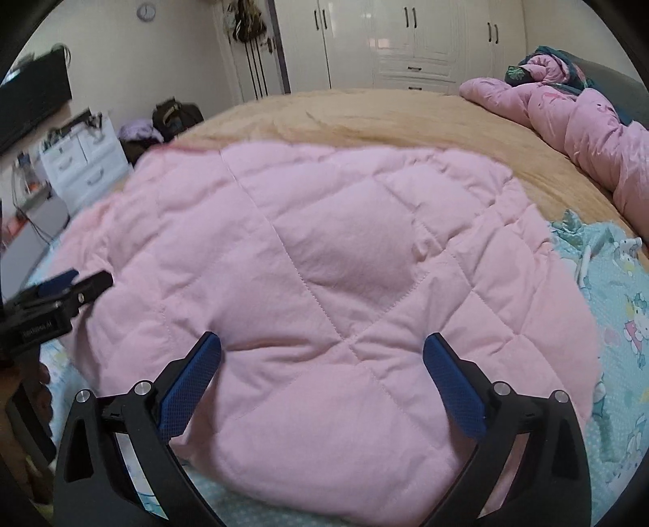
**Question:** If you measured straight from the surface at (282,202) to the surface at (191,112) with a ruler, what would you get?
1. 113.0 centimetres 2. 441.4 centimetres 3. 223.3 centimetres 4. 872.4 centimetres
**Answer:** 3

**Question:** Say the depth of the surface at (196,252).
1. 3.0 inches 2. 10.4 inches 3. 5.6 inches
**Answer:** 3

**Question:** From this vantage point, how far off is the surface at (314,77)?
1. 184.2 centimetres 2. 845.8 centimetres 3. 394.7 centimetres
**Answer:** 1

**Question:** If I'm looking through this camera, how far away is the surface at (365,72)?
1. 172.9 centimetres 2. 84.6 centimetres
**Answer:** 1

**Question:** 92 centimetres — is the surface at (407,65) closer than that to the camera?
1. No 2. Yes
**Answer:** 1

